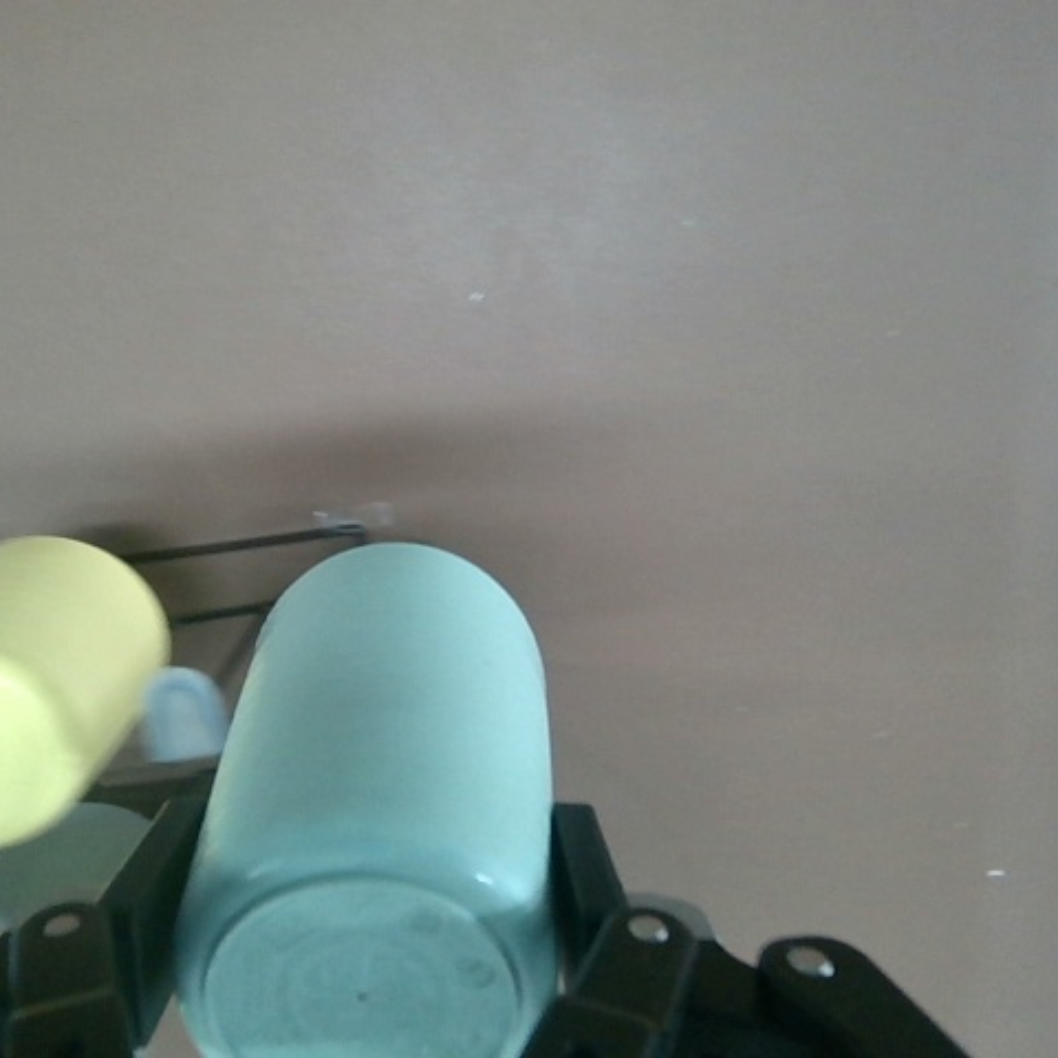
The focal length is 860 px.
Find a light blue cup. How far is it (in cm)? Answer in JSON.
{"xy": [364, 915], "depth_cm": 11.8}
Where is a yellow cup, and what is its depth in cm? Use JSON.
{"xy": [3, 710], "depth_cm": 22.3}
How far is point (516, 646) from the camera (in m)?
0.181
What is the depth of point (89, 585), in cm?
27.0
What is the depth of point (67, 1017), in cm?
9.0
